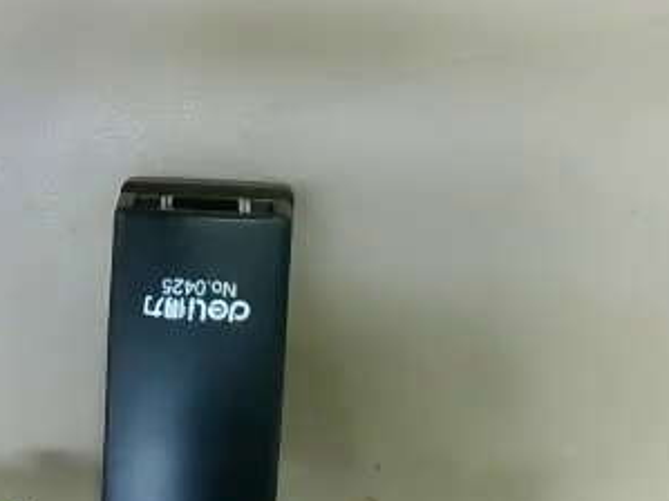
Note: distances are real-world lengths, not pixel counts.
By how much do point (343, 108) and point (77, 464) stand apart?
9.1 cm

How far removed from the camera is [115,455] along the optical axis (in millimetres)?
118

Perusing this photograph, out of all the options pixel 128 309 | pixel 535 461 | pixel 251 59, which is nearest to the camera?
pixel 128 309

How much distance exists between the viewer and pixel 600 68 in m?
0.159

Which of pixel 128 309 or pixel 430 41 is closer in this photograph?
pixel 128 309

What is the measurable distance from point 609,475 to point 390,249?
0.249 feet

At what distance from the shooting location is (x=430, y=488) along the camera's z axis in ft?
0.560

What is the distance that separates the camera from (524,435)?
0.562 feet

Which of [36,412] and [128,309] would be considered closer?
[128,309]

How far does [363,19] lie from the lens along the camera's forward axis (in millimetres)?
151

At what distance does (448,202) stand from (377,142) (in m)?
0.019

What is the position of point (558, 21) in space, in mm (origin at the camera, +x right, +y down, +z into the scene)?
(46, -46, 156)

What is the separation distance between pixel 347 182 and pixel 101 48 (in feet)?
0.177

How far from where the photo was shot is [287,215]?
0.125 meters

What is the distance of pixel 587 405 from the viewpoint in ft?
0.564

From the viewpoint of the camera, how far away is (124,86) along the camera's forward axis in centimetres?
14.8

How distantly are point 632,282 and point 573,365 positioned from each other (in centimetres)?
2.2

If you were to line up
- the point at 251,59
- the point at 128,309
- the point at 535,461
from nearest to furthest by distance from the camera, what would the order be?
the point at 128,309 → the point at 251,59 → the point at 535,461

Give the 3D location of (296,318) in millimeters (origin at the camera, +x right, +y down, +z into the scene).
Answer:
(-7, 14, 160)

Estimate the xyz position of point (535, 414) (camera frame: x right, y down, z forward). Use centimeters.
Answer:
(4.5, 3.5, 17.1)

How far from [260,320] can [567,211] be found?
0.075 m

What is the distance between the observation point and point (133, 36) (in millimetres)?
146
